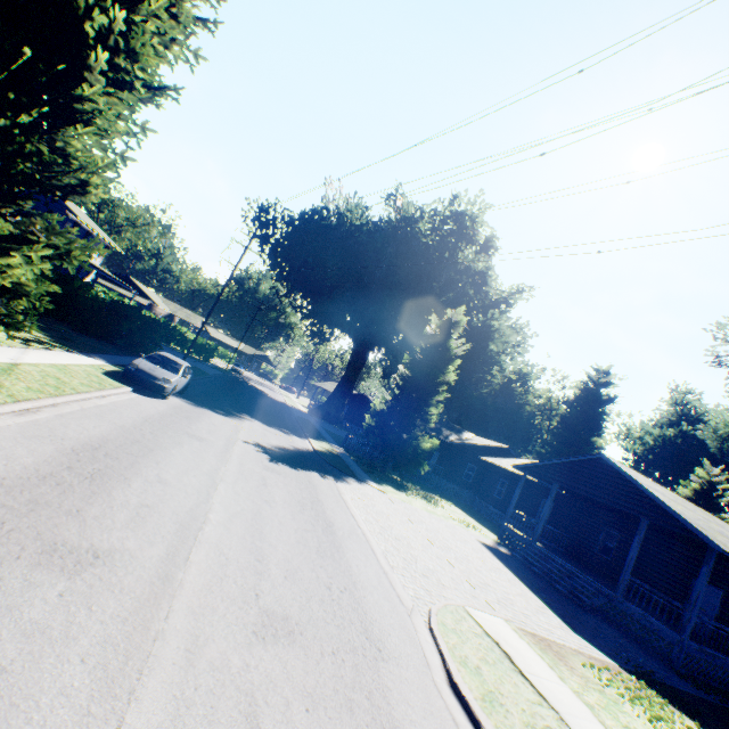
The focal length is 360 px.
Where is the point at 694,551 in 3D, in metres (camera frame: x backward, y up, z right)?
(-17.72, -9.11, 16.03)

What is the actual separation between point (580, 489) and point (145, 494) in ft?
65.8

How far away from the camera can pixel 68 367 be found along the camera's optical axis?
498 inches

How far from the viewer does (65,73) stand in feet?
37.5

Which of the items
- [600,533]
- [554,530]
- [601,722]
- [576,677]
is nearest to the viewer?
[601,722]

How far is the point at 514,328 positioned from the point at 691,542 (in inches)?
1337

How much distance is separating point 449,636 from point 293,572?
10.6ft

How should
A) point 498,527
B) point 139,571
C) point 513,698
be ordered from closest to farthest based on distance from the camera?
point 139,571
point 513,698
point 498,527

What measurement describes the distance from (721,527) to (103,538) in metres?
24.7

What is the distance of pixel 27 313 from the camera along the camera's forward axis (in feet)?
64.1

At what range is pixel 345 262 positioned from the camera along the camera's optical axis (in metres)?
46.0

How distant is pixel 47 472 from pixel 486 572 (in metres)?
13.5

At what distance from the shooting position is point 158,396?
50.9 ft

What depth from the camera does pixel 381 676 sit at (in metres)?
5.06

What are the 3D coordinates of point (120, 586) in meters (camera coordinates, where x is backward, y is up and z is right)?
(-4.36, -2.65, -2.92)

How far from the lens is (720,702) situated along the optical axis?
37.9 feet

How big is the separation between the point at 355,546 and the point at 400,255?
46199 mm

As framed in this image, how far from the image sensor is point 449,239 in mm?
58594

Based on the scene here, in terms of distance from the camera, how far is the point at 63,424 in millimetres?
8117

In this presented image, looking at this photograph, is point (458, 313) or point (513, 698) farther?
point (458, 313)

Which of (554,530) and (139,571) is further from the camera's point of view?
(554,530)

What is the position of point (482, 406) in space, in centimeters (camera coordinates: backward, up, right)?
(-5659, -646, 1830)
